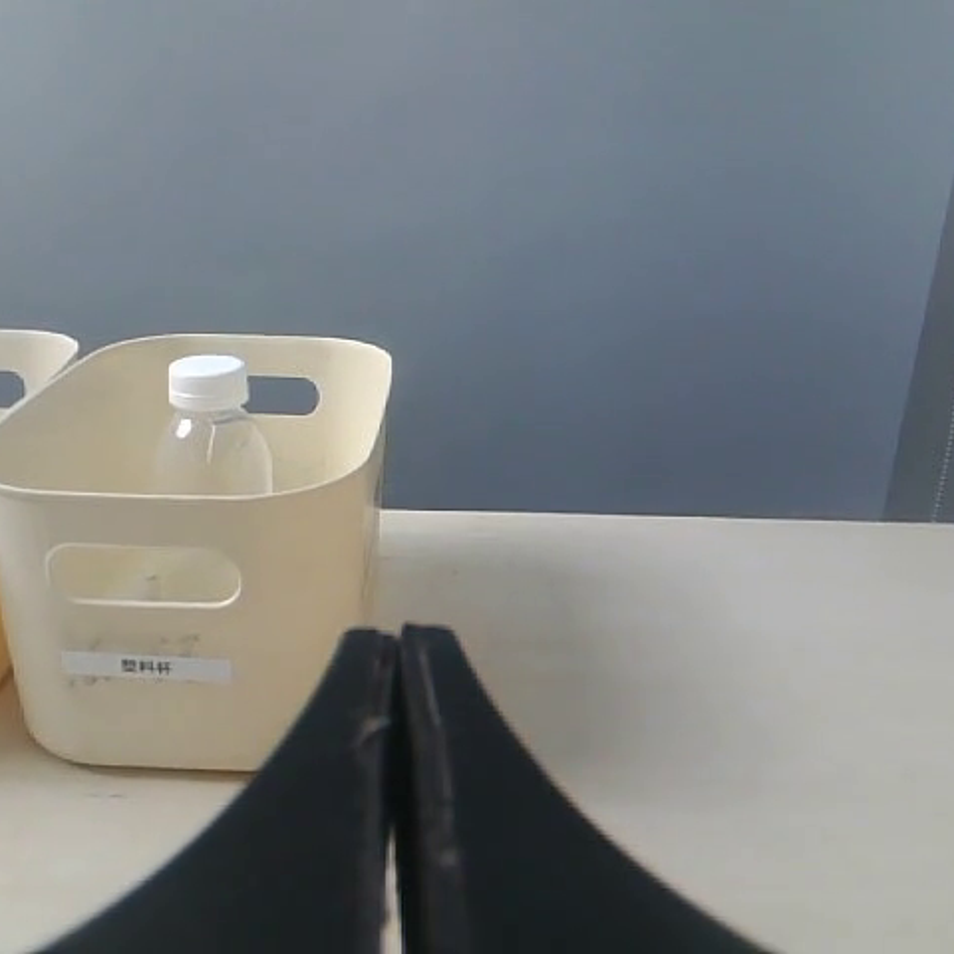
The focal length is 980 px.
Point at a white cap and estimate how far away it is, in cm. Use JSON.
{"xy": [205, 382], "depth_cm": 48.5}
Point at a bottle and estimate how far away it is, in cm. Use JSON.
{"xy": [215, 452], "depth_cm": 50.0}
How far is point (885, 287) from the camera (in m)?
1.029
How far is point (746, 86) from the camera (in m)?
0.949
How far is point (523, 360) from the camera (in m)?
1.044
